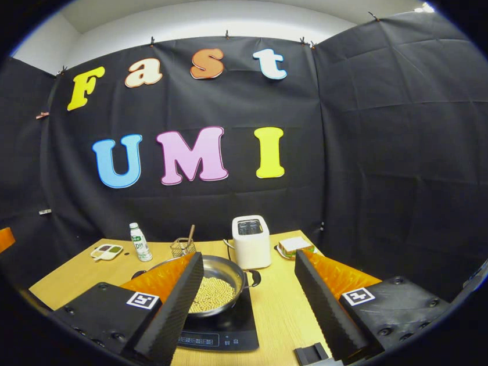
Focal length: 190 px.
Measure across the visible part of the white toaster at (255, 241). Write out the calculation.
Physical size ≈ 12.6 cm
Opposite edges: (233, 244), (270, 240)
Size in the image = √((270 − 233)² + (244 − 240)²) = 37 px
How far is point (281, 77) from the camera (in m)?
1.059
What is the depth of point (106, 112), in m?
0.846
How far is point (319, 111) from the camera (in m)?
1.133
